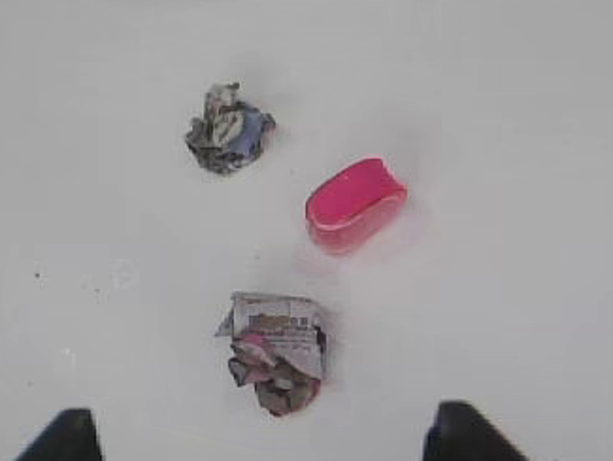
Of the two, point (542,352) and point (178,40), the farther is point (178,40).
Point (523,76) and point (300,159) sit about 9.5 cm from each other.
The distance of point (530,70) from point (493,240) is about 7.2 cm.
